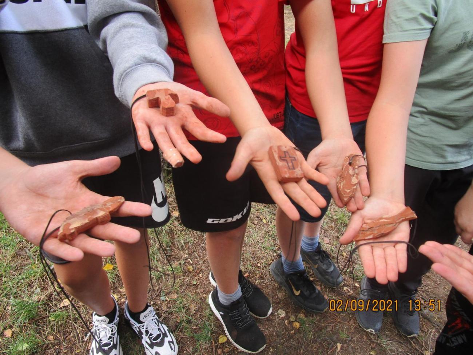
[request] Find the depth of the gray running shoe near column 405, row 311. Give it in meters.
[reply] Approximately 1.26 m
[request] What is the direct line distance between the black sneaker near column 250, row 296 and the gray running shoe near column 405, row 311? Give it in meters.
[reply] Approximately 0.51 m
